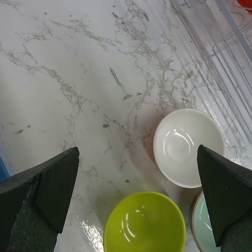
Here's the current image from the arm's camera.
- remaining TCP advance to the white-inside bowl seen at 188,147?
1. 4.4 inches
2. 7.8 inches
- 1
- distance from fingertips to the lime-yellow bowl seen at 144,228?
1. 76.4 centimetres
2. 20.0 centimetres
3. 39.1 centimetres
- 2
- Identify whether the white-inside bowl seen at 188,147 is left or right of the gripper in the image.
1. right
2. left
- 1
